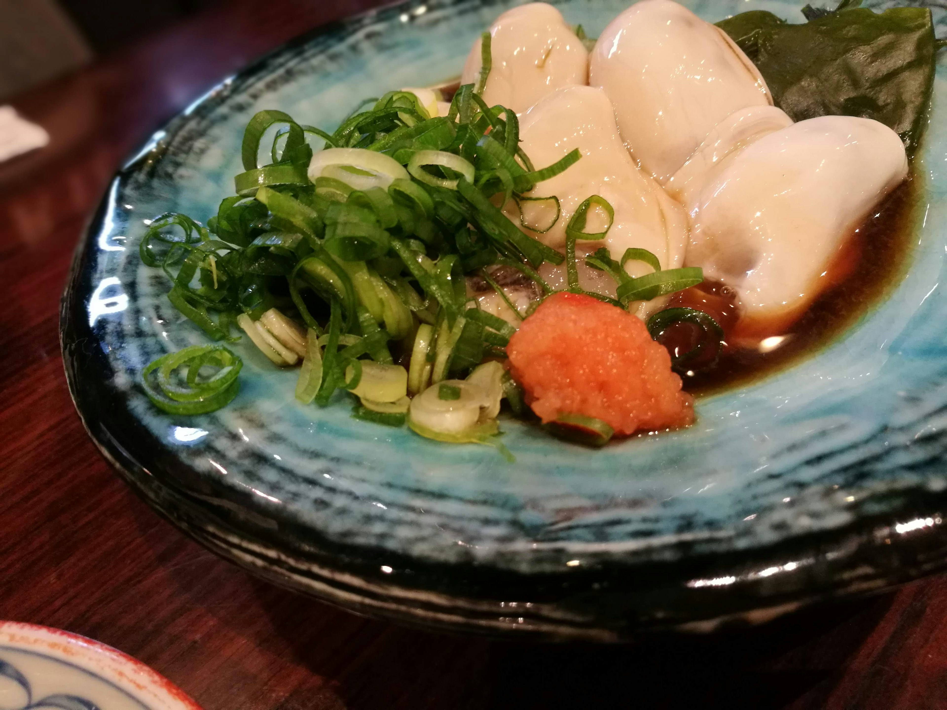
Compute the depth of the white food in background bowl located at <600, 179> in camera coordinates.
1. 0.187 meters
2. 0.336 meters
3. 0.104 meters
1
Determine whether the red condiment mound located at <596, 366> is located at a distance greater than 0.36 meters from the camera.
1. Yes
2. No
2
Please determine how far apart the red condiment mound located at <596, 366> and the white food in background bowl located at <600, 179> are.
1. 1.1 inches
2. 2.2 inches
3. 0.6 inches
2
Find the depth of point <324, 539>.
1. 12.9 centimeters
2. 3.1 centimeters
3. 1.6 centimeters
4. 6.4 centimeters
1
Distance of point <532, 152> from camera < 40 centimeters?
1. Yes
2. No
1
